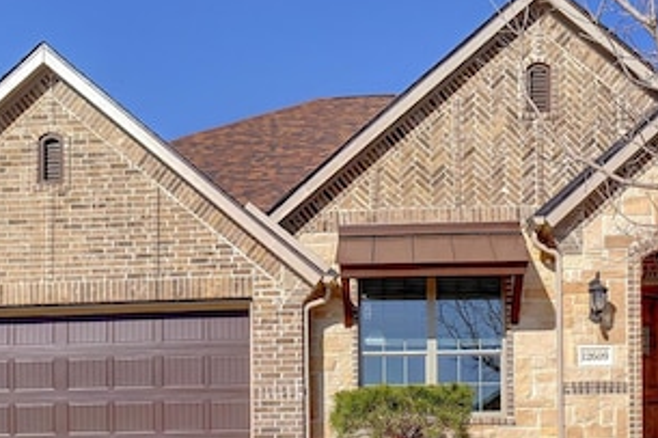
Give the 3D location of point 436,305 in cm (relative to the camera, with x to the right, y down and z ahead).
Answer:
(144, 116, 1278)

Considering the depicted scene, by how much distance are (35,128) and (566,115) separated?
23.6 feet

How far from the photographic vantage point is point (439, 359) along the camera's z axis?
12.7m

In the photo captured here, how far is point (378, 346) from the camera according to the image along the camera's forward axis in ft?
41.9

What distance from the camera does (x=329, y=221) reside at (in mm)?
13233

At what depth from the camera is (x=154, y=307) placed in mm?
12563

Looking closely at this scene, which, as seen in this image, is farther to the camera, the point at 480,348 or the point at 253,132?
the point at 253,132

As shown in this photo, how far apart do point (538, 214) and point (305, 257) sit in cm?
303

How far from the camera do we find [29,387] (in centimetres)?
1265

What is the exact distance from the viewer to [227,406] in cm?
1233

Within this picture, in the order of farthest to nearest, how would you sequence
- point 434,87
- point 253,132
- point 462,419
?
1. point 253,132
2. point 434,87
3. point 462,419

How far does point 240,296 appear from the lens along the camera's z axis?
12.2 m

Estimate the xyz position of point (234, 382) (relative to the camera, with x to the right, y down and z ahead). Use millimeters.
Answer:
(-1229, 2125, 12365)

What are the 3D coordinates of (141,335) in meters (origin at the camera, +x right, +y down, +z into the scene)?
(-2.46, 1.53, 12.61)

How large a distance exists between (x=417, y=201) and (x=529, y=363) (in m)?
2.70

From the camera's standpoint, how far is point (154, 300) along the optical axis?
12.4 metres

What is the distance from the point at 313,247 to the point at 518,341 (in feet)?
9.93

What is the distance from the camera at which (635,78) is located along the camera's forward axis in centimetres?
800

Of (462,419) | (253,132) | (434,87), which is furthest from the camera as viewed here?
(253,132)

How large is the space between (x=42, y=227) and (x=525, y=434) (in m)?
6.84

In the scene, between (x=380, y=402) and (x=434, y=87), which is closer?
(x=380, y=402)

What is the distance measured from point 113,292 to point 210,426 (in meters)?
2.13
